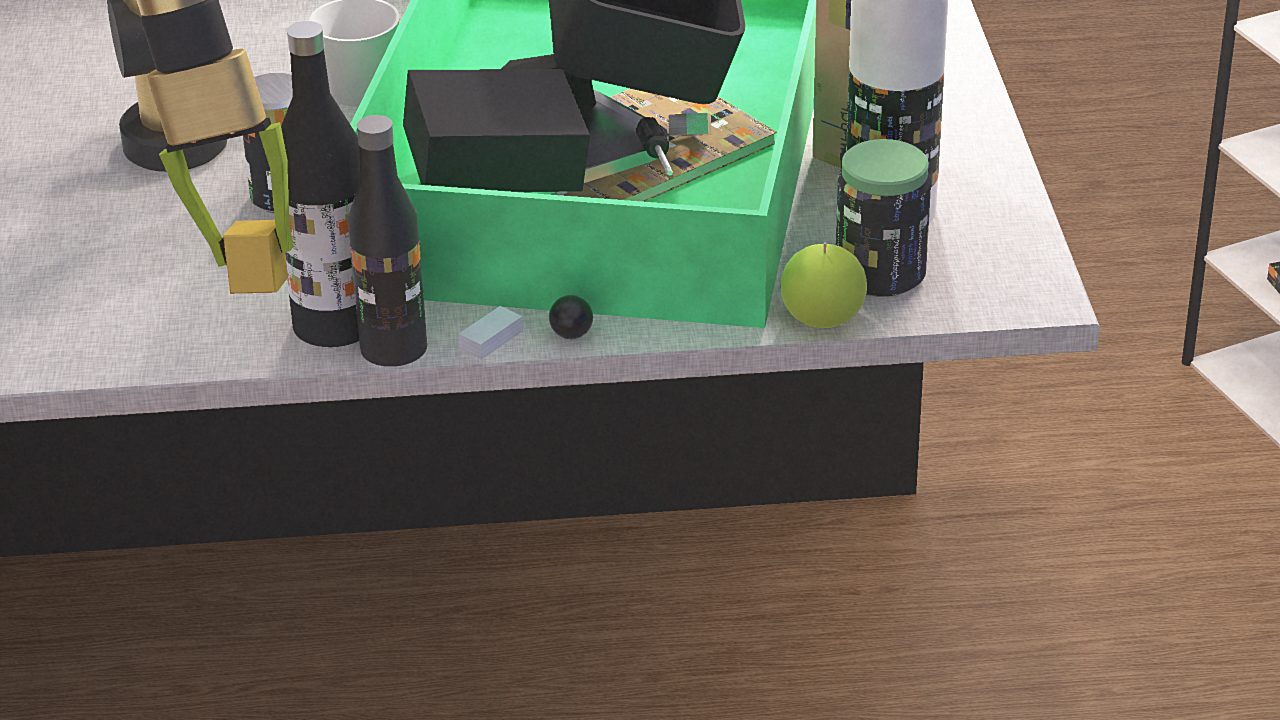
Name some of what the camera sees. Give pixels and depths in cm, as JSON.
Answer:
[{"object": "block", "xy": [254, 257], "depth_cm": 220.0}, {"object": "screwdriver", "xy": [654, 140], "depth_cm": 248.2}]

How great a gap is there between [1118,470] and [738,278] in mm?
1338

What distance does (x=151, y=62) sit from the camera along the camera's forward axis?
2575 mm

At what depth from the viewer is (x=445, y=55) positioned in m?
2.804

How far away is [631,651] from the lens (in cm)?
330.3

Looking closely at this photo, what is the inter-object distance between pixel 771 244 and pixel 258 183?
511 millimetres

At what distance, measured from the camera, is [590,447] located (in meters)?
3.449

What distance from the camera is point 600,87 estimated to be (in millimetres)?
2752

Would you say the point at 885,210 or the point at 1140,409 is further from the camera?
the point at 1140,409

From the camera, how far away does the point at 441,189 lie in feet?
7.804

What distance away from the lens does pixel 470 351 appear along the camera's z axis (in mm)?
2379

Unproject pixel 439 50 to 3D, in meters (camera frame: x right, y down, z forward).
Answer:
(-0.208, -0.321, 2.775)

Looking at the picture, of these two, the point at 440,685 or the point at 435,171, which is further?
the point at 440,685

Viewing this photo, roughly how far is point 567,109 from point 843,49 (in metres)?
0.279

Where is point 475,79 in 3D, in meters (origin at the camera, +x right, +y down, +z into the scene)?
(-0.153, -0.261, 2.491)

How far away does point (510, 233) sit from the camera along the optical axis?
2.391 metres

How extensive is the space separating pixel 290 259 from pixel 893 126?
22.22 inches

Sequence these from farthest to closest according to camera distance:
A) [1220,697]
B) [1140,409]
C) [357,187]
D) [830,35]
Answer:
[1140,409], [1220,697], [830,35], [357,187]
